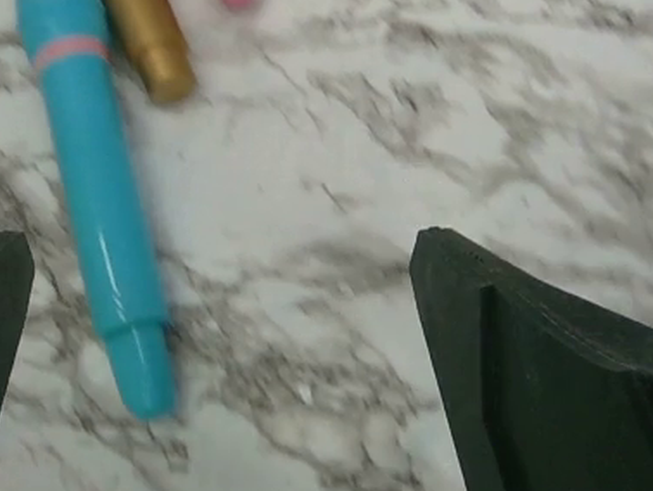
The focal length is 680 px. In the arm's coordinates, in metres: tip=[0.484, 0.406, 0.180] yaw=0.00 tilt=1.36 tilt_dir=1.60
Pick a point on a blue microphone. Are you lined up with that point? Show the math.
Blue microphone: pixel (88, 173)
Where the gripper would land if it went straight down: (285, 377)
Gap right in the image ≈ -0.081 m
Gap up in the image ≈ 0.083 m
Image right, in the arm's axes = (cos(yaw), sin(yaw)) = (cos(0.00), sin(0.00)) = (1.000, 0.000)
Image up, in the arm's axes = (-sin(yaw), cos(yaw)) = (0.000, 1.000)
Move = gap right × image right + gap up × image up = -0.081 × (1.000, 0.000) + 0.083 × (0.000, 1.000) = (-0.081, 0.083) m
New position = tip + move = (0.484, 0.406) + (-0.081, 0.083) = (0.403, 0.489) m
Length of the move = √((-0.081)² + 0.083²) = 0.116 m
Lined up (within 0.02 m)? 0.116 ≥ 0.02, so no
